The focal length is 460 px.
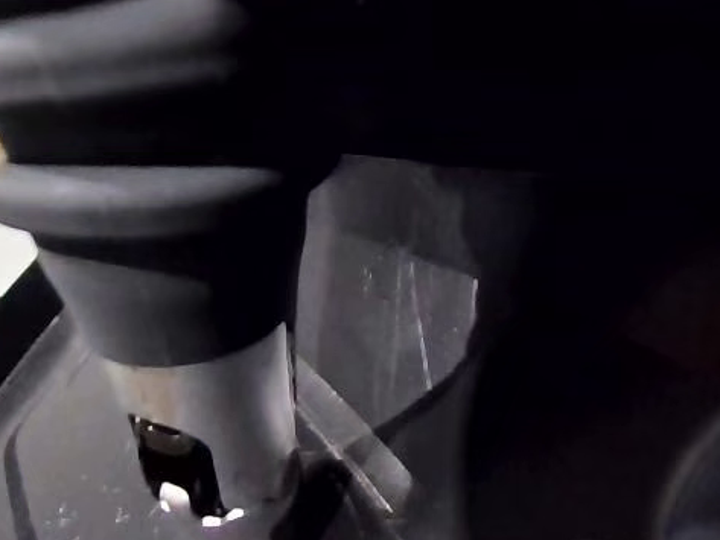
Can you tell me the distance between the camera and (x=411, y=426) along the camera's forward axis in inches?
3.47

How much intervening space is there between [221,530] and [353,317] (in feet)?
0.154

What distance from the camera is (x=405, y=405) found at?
92 millimetres

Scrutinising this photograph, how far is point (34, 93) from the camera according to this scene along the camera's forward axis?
4.0cm

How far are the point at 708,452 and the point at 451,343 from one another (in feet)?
0.137

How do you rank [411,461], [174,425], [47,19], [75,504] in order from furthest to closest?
[75,504] > [411,461] > [174,425] > [47,19]

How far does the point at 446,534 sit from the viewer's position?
7.7 centimetres

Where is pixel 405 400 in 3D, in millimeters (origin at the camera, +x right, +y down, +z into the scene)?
(9, 26, 92)

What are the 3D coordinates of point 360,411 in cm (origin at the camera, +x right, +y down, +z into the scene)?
(0.0, 2.9, 9.7)

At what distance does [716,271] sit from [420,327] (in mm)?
50

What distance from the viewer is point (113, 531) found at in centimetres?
12.0

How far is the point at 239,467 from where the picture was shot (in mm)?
72

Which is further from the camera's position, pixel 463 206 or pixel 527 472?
pixel 463 206

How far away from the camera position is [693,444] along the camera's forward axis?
0.062m

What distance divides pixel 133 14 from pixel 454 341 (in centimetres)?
7.2

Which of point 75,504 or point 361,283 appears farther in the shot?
point 75,504

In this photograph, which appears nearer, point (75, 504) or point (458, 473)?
point (458, 473)

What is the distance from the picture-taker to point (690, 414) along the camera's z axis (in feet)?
0.209

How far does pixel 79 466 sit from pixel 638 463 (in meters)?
0.148

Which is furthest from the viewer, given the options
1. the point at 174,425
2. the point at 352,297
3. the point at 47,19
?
the point at 352,297

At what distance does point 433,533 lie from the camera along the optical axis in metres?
0.079

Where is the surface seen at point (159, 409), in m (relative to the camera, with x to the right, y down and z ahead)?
(-0.026, 0.018, 0.062)

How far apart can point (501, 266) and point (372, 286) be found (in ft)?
0.098
